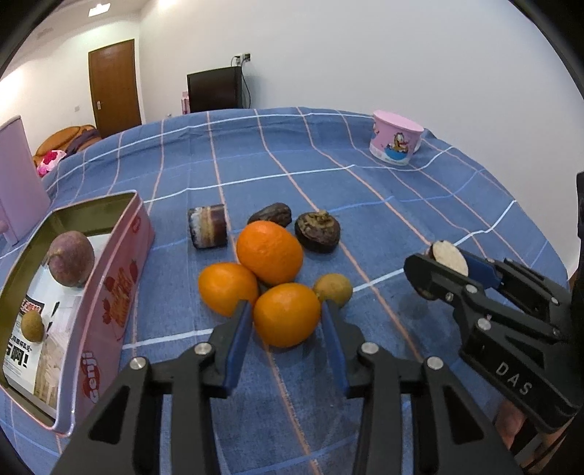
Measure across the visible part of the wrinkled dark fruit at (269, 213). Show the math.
Real span ≈ 2.9 cm
Opposite edges: (256, 212), (291, 215)
Apparent span = √((291 - 256)² + (215 - 212)²) = 35 px
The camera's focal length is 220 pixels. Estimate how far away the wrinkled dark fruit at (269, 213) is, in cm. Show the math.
Distance from the camera = focal length · real span / apparent span = 220 · 2.9 / 35 = 18.2 cm
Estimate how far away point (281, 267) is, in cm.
13.7
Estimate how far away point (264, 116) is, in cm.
35.3
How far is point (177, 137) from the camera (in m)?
0.316
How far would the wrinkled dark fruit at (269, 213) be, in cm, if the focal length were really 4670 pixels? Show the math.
Distance from the camera = focal length · real span / apparent span = 4670 · 2.9 / 35 = 386.9 cm
